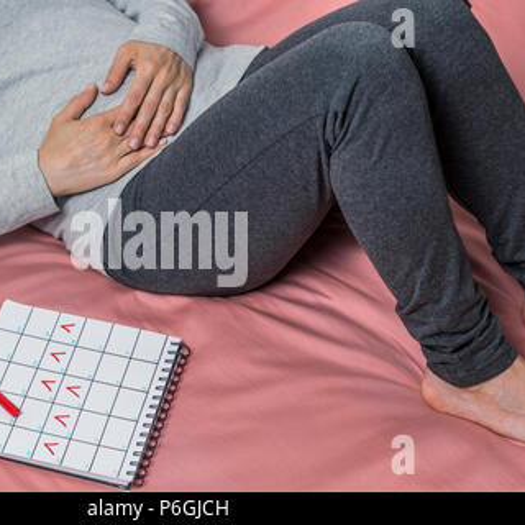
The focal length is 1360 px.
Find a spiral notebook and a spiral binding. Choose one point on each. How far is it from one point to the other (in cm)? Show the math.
Spiral notebook: pixel (71, 396), depth: about 142.5 cm
Spiral binding: pixel (158, 412), depth: about 141.5 cm
Difference in the image plane: about 9.3 cm
Depth difference = 142.5 - 141.5 = 1.0 cm
Total distance = sqrt(difference in the image plane^2 + depth difference^2) = sqrt(9.3^2 + 1.0^2) = 9.4 cm
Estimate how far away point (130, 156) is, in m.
1.484
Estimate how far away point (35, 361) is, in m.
1.450
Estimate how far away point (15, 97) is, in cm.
152.6
